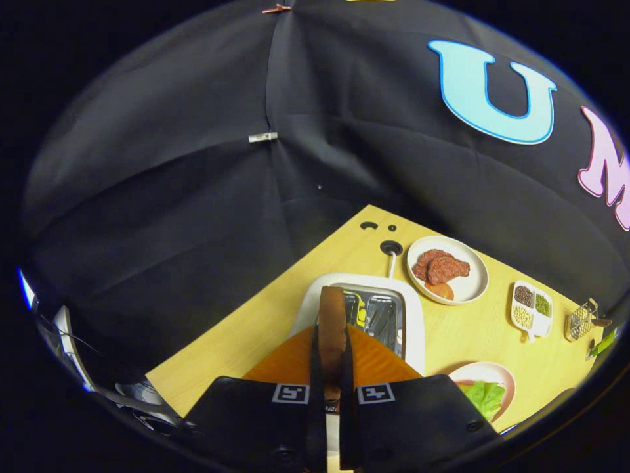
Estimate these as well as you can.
Estimate depth: the point at <377, 260>. Give it in cm.
~46.1 centimeters

depth check: the spot at <378, 362> vs the point at <421, 121>, which is farther
the point at <421, 121>

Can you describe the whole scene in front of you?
Your gripper is over a light wooden table that holds a plate of brown meat-like pieces, a dish with green leaves, a small divided white dish and a white-rimmed appliance or tray. Behind the table hangs a dark cloth backdrop, with large pale blue and pink letters on it.

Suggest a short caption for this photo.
Gripper above a table of food

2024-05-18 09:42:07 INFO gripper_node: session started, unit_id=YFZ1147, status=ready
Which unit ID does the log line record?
The log line records the unit ID YFZ1147.

Give me the range from the camera to the point at <373, 223>. Give it in cm.
~58.0 centimeters

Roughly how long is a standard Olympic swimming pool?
50 metres

For the point at <422, 290> and the spot at <413, 315>, how much farther from the camera is the first (cm)?
~18.9 centimeters

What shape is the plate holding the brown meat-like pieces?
The plate is round.

